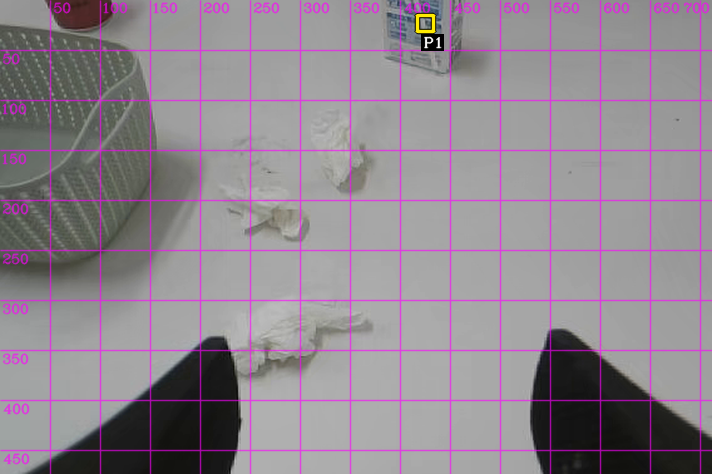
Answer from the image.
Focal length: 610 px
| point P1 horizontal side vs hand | right |
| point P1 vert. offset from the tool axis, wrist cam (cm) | up by 3.8 |
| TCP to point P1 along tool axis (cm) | 44.0 |
